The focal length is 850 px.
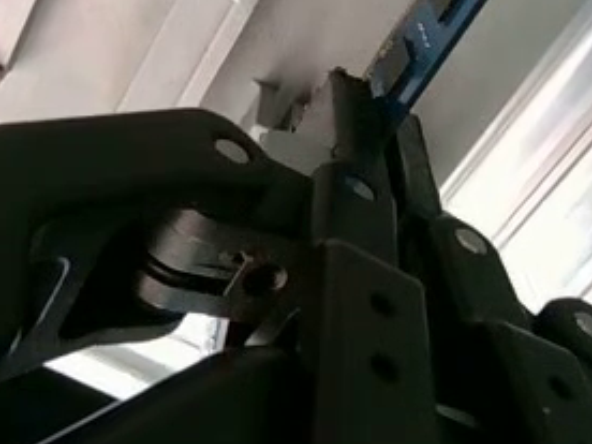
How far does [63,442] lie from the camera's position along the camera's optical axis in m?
0.071

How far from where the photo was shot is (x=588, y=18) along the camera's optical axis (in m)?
0.223

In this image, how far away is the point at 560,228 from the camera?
258 millimetres

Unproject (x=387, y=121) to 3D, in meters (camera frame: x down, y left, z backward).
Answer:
(-0.018, -0.016, -0.154)

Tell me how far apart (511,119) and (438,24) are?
0.092 metres

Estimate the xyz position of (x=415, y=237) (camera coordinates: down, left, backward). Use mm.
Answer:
(2, -18, -130)

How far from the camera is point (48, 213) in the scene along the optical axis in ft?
0.299

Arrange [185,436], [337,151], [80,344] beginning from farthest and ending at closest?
[337,151], [80,344], [185,436]

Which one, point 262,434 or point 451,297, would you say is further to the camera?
point 451,297

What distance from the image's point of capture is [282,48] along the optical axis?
0.224 metres

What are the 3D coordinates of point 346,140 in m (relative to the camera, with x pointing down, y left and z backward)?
(-0.014, -0.008, -0.141)

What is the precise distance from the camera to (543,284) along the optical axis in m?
0.270

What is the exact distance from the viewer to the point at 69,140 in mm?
103

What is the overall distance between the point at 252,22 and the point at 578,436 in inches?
6.18

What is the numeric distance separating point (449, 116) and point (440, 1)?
82 mm

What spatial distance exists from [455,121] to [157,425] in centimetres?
17.5

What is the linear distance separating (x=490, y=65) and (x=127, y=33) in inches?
3.81

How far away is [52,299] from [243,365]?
0.027 metres

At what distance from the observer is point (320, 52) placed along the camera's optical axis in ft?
0.737

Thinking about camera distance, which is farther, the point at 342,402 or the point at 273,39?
the point at 273,39

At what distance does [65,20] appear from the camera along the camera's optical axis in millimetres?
222

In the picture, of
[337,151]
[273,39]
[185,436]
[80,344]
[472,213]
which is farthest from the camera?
[472,213]

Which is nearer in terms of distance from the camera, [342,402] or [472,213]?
[342,402]
